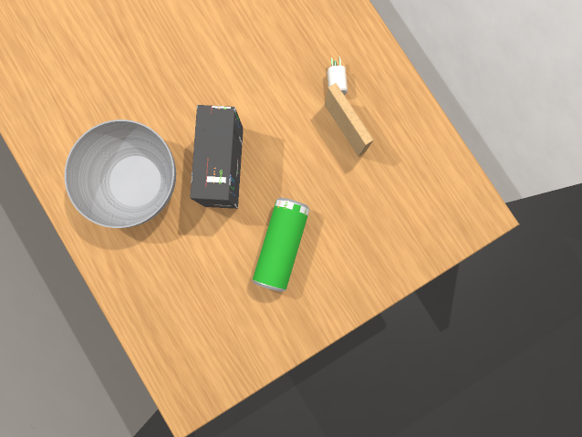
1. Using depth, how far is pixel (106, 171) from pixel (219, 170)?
21.7 cm
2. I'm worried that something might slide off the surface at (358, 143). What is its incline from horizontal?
90 deg
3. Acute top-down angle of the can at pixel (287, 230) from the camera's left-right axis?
74 deg
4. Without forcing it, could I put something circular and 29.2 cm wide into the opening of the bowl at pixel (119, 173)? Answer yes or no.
no
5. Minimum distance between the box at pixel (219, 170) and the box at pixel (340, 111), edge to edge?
13.6 cm
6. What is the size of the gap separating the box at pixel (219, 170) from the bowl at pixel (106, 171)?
3.4 cm
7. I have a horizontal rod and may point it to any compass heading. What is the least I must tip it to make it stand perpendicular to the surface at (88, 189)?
35 deg
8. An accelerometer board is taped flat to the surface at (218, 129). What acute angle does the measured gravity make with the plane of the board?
90 deg
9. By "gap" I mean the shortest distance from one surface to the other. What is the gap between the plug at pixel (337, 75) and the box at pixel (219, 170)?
14.7 cm
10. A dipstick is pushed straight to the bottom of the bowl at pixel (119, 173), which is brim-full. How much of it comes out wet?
6.5 cm
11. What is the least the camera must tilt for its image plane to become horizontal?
5 deg
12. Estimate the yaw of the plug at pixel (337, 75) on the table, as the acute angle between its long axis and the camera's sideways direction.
85 deg
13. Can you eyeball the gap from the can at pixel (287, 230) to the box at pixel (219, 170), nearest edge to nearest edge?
5.6 cm
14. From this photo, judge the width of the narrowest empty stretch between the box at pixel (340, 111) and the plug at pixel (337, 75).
0.5 cm
